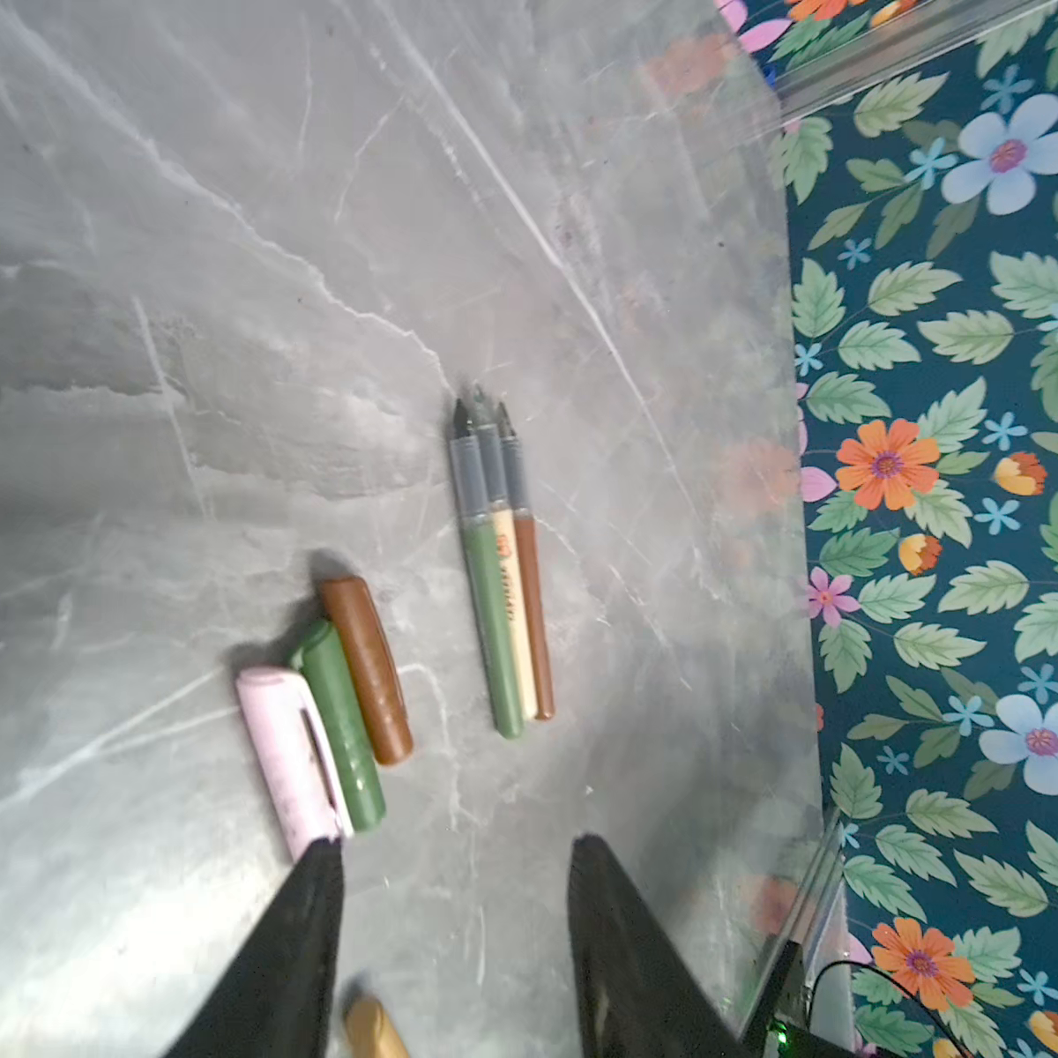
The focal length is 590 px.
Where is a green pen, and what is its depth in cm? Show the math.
Position in the image: (462, 450)
Endpoints: (458, 402), (509, 738)
Size in pixels = √((509 − 458)² + (738 − 402)²) = 340 px
Real size ≈ 12.2 cm
Depth = focal length × real size / size in pixels = 590 × 12.2 / 340 = 21.2 cm
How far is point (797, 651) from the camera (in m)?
0.573
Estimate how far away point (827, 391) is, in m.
0.641
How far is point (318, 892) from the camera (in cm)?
8.1
